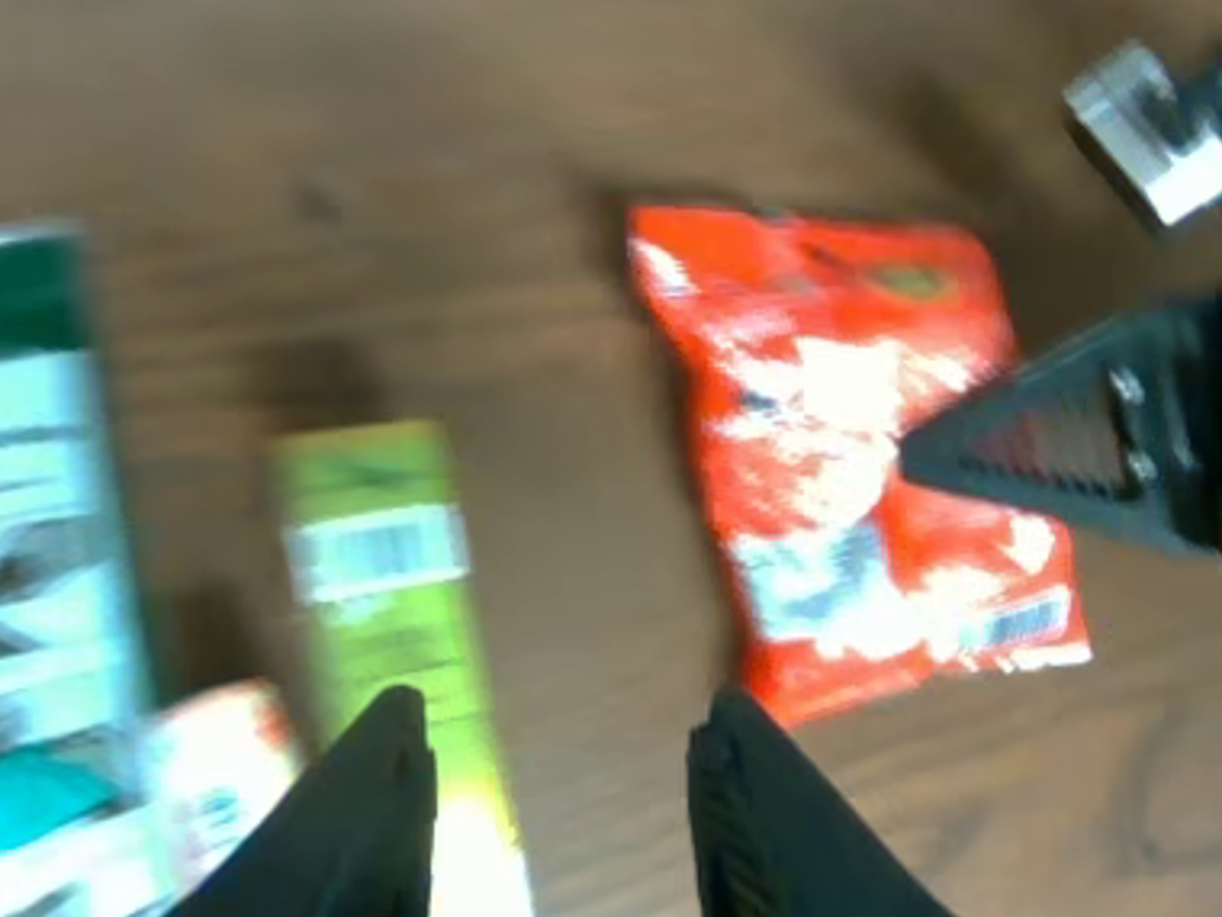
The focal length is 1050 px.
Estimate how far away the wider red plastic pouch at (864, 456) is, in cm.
33.5
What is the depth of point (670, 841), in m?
0.31
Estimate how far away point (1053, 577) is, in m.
0.33
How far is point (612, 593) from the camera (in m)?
0.33
